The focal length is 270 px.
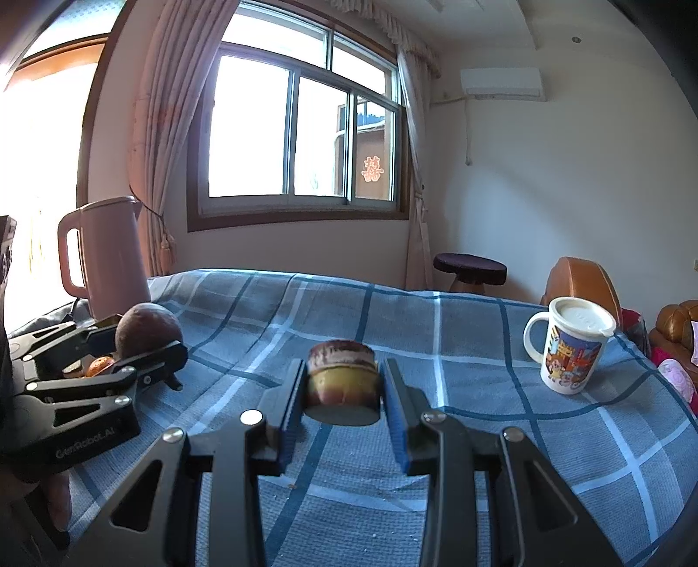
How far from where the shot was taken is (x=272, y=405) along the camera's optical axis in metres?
0.08

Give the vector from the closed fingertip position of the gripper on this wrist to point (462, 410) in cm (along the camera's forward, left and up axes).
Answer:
(9.3, -11.6, -7.2)

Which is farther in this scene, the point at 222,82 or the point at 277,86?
the point at 277,86

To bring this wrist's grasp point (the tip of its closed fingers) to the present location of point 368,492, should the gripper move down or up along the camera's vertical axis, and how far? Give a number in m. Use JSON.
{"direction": "down", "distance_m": 0.100}

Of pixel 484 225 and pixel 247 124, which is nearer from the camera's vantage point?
pixel 247 124

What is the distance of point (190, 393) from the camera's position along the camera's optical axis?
0.24 meters

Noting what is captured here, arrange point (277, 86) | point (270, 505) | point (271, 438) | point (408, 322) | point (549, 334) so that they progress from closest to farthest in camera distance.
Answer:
point (271, 438) → point (270, 505) → point (549, 334) → point (408, 322) → point (277, 86)

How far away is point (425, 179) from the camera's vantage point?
2247 mm

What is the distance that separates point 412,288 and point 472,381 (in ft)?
7.57

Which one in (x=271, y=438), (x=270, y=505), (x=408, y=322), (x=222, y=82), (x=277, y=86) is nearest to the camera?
(x=271, y=438)

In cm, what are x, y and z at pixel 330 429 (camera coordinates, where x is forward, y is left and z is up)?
(21.3, 0.9, -11.4)

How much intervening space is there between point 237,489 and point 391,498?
148 mm

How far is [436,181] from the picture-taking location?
2327 millimetres

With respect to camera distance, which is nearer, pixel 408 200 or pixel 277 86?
pixel 277 86

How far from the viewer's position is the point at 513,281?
81.05 inches

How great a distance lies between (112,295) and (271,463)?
0.48 meters

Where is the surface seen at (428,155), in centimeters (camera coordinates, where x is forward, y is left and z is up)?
(221.5, -84.4, 138.5)

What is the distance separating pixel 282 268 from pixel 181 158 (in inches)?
33.01

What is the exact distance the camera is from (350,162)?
68.80 inches

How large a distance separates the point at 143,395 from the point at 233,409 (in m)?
0.11

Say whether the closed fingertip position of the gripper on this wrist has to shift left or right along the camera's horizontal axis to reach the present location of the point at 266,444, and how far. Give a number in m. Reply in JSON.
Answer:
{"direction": "left", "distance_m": 0.023}

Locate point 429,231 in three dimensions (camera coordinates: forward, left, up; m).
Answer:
(2.523, -0.896, 0.674)

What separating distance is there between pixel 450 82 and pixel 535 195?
4.522 feet

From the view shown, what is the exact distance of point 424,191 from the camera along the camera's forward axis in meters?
2.29

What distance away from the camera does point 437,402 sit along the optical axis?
23.6cm

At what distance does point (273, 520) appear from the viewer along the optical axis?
0.407ft

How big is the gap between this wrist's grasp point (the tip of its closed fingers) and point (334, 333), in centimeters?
23.0
